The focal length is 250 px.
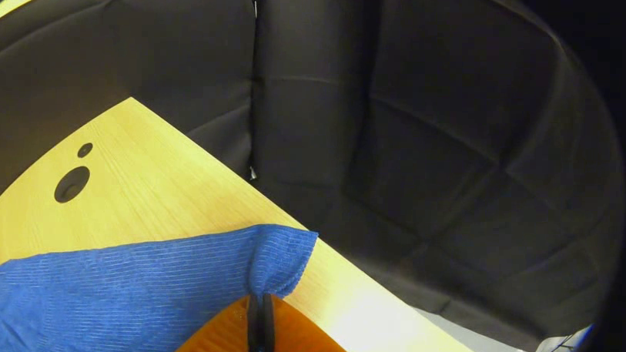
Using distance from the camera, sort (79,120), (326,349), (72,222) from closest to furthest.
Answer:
(326,349) < (72,222) < (79,120)

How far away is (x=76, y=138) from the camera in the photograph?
242mm

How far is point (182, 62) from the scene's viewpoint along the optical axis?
1.152 feet

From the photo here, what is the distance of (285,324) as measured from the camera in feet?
0.32

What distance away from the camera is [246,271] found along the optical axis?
0.505ft

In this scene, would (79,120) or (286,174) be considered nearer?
(79,120)

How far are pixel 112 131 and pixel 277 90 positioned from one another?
341 millimetres

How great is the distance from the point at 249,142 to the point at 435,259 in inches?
23.83

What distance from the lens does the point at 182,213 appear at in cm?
18.6

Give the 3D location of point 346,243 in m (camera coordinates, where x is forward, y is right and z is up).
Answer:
(0.667, 0.099, -0.208)

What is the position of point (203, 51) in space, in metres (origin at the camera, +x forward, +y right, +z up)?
(0.370, -0.179, 0.269)

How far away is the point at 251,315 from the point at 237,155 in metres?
0.59

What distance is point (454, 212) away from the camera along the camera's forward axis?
1.551 feet

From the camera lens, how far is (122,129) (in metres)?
0.26

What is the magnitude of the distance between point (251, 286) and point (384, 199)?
46.6 cm

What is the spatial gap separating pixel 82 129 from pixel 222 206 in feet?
1.00

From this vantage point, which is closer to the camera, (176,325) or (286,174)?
(176,325)

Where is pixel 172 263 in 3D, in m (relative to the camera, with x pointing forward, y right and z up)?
(0.150, -0.102, -0.072)

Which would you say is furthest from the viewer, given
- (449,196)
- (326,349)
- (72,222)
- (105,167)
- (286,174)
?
(286,174)

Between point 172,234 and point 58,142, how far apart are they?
1.038ft

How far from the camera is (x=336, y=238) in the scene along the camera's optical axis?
0.68 m

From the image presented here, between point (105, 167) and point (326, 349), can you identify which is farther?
point (105, 167)

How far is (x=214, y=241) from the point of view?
6.58 inches
